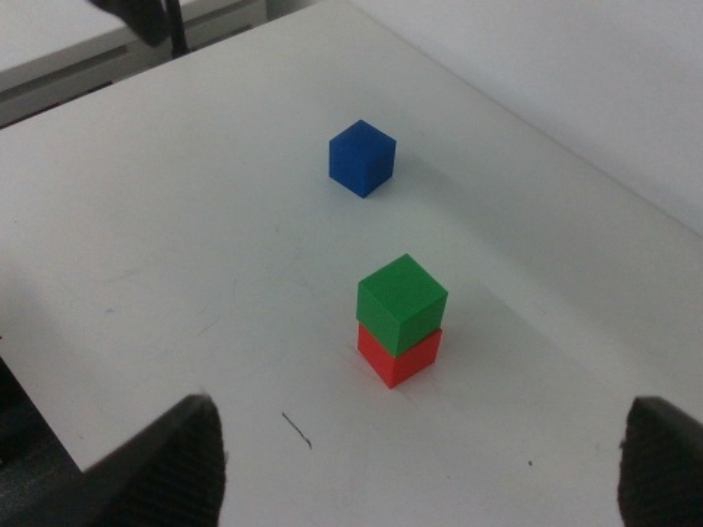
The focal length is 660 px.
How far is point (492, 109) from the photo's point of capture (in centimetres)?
78.3

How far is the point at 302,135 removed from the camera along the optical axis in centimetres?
73.8

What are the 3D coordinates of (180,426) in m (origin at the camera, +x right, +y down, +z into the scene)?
(-0.025, 0.024, 0.100)

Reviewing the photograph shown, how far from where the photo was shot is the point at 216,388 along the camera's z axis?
55.4 cm

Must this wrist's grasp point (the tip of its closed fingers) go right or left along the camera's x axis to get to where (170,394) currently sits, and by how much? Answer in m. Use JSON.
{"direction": "left", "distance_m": 0.160}

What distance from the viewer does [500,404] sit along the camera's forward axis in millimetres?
554

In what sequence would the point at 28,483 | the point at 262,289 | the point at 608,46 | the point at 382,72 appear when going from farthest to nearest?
the point at 28,483 → the point at 382,72 → the point at 608,46 → the point at 262,289

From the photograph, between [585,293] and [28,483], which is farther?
[28,483]

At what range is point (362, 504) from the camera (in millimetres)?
501

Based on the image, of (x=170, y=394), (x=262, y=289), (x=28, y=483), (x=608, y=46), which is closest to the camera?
(x=170, y=394)

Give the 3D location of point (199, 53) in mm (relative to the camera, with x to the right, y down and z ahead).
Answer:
(-184, -255, 821)

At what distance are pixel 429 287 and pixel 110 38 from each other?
1.885 feet

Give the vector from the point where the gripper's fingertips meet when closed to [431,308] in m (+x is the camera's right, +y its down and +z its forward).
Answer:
(0.047, 0.003, 0.380)

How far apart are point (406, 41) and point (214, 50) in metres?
0.244

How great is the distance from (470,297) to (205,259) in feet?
0.827

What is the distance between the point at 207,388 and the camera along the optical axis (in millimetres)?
554

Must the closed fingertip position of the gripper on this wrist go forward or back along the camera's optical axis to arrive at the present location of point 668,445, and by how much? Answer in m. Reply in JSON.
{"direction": "back", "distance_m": 0.018}

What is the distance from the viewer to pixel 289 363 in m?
0.570

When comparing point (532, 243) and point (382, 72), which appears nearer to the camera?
point (532, 243)

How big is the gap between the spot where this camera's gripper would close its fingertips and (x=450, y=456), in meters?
0.430

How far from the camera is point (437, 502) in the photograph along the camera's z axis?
1.652ft

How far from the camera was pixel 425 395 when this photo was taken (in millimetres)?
556

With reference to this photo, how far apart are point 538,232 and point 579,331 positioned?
11.8cm

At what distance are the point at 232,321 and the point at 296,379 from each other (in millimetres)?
82

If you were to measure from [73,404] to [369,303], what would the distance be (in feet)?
0.818

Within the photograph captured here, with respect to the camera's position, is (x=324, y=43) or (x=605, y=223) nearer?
(x=605, y=223)

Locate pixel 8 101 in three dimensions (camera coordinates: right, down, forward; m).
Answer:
(-0.402, -0.190, 0.806)
